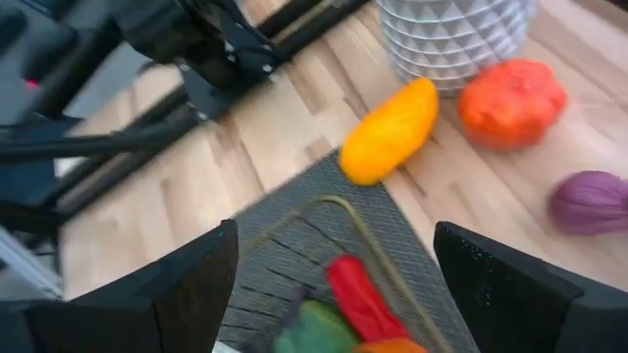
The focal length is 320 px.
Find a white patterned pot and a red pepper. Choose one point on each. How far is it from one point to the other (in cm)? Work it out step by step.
White patterned pot: pixel (451, 35), depth ≈ 23.8 cm
Red pepper: pixel (358, 293), depth ≈ 25.7 cm
Offset across the image ≈ 21.1 cm
Depth offset = 25.7 - 23.8 = 1.9 cm
Total distance = sqrt(offset across the image^2 + depth offset^2) = sqrt(21.1^2 + 1.9^2) = 21.2 cm
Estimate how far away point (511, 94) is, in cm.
24.6
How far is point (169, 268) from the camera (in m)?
0.070
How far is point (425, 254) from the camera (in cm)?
28.7
